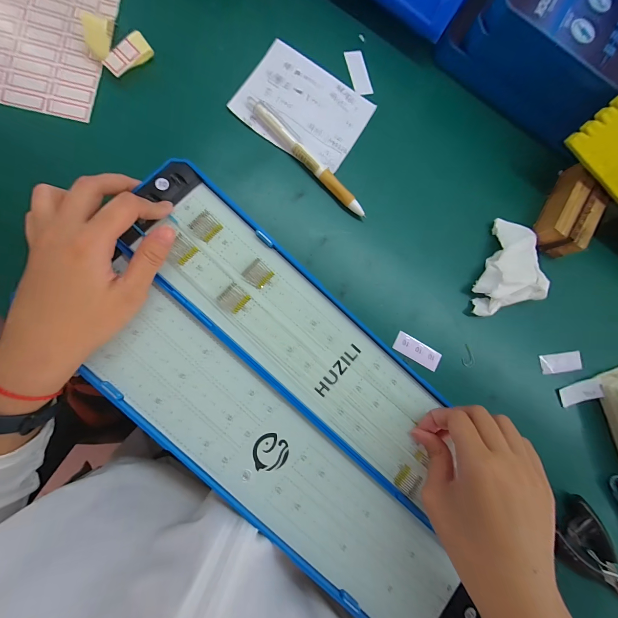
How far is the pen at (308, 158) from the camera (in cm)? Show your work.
Edges: (249, 102), (364, 216)
Physical span across the line of sight ≈ 15.0 cm
Apparent span = √((364 - 249)² + (216 - 102)²) = 162 px
Focal length ≈ 290 px
Distance = focal length · physical span / apparent span = 290 · 15.0 / 162 = 26.9 cm
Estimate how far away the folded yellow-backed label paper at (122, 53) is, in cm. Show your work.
Edges: (81, 13), (140, 65)
Physical span across the line of sight ≈ 6.7 cm
Apparent span = √((140 - 81)² + (65 - 13)²) = 79 px
Distance = focal length · physical span / apparent span = 290 · 6.7 / 79 = 24.6 cm
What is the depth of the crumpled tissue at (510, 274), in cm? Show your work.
Edges: (496, 218), (495, 313)
Physical span across the line of sight ≈ 9.3 cm
Apparent span = √((496 - 495)² + (313 - 218)²) = 95 px
Distance = focal length · physical span / apparent span = 290 · 9.3 / 95 = 28.4 cm
